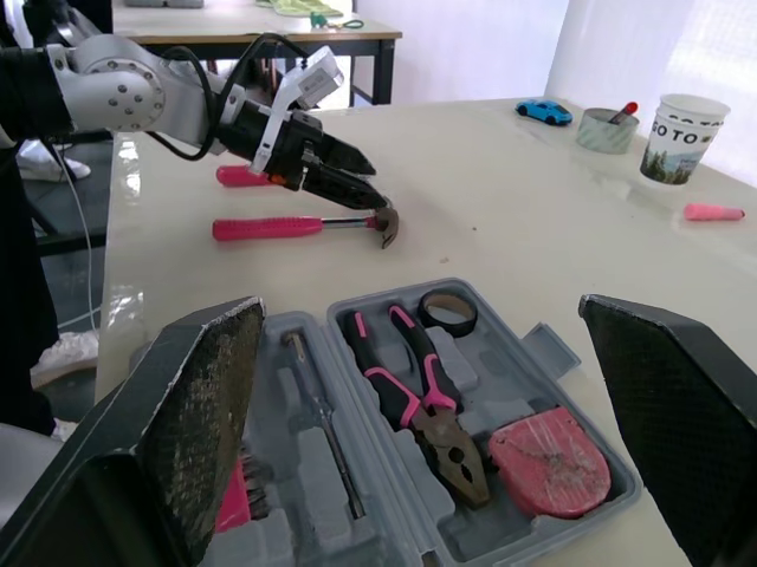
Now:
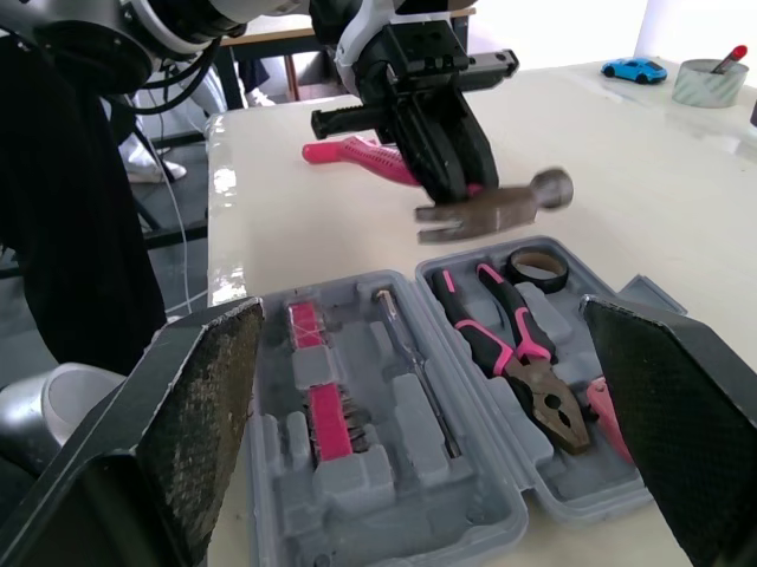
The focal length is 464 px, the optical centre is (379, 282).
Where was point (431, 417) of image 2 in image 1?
[335, 475]
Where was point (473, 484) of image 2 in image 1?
[375, 547]
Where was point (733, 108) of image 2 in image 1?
[627, 155]
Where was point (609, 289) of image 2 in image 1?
[513, 336]
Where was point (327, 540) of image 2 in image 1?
out of view
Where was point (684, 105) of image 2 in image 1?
[585, 149]
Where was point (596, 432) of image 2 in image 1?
[497, 485]
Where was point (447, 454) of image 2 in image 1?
[350, 515]
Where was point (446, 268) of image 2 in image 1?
[359, 310]
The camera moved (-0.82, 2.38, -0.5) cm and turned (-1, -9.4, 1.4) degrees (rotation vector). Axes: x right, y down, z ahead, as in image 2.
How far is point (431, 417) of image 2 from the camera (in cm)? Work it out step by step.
Match in image 1: (335, 475)
Lens distortion: small
Corrected for the turn = (335, 475) rotated by (1, 9.4, -1.4) degrees = (416, 465)
Disparity in y = 465 - 417 = 48 px
Pixels from centre = 465 - 282 = 183 px
Depth = (focal length · move down - pixels from centre · move ahead) / disparity = (464 · 2.38 - 183 · (-0.5)) / 48 = (1104.32 - (-91.5)) / 48 = 1195.82 / 48 = 24.9 cm
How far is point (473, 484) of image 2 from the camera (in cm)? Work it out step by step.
Match in image 1: (375, 547)
Lens distortion: small
Corrected for the turn = (375, 547) rotated by (1, 9.4, -1.4) degrees = (458, 539)
Disparity in y = 539 - 484 = 55 px
Pixels from centre = 539 - 282 = 257 px
Depth = (focal length · move down - pixels from centre · move ahead) / disparity = (464 · 2.38 - 257 · (-0.5)) / 55 = (1104.32 - (-128.5)) / 55 = 1232.82 / 55 = 22.4 cm
